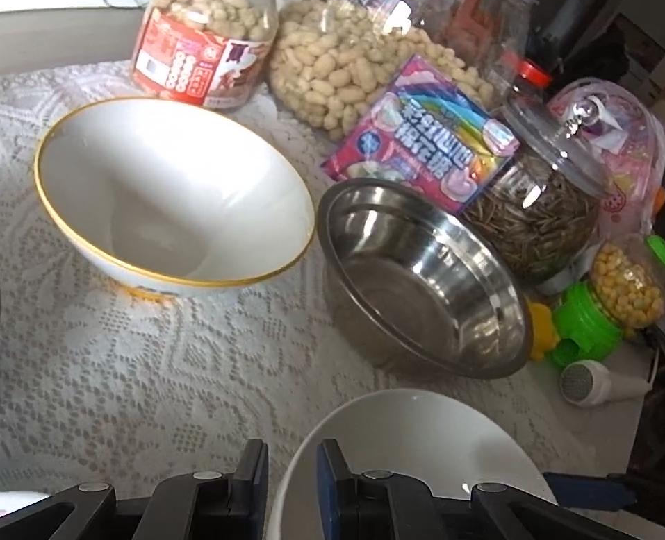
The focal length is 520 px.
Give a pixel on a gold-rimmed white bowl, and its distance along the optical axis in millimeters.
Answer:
[171, 202], 323 millimeters

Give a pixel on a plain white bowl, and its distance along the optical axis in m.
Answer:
[417, 459], 0.238 m

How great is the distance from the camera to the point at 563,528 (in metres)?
0.077

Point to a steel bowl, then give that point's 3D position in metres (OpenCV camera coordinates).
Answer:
(421, 285), at (0.071, 0.012, 0.413)

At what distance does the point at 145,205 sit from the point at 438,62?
1.052 feet

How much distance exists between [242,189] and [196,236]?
1.68 inches

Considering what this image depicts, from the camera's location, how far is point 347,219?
1.221 ft

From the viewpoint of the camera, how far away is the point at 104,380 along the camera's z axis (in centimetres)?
23.6

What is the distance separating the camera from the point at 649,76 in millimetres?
3785

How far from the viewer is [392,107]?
0.443 metres

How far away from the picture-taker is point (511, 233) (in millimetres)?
423

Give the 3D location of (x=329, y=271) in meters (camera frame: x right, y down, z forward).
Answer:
(-0.002, 0.001, 0.293)

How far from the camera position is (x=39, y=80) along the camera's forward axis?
0.377m

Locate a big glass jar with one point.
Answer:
[393,28]

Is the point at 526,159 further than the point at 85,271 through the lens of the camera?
Yes

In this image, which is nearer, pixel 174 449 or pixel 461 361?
pixel 174 449

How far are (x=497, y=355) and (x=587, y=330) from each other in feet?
0.486

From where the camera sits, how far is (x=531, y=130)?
0.406 meters

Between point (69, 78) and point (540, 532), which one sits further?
point (69, 78)

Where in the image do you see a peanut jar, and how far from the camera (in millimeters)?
(212, 42), 397 millimeters

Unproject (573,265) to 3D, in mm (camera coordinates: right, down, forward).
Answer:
(237, -9, 473)
